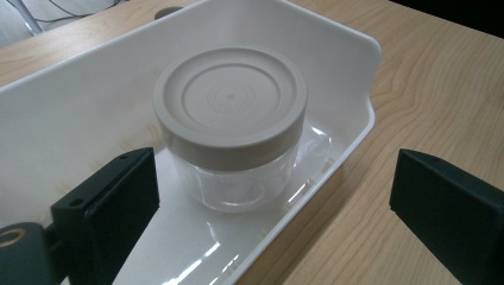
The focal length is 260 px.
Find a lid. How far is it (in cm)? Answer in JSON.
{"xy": [230, 92], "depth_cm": 13.9}
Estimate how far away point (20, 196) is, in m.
0.162
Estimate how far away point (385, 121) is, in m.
0.240
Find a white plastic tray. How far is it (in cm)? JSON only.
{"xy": [77, 116], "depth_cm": 16.4}
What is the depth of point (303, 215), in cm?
18.6
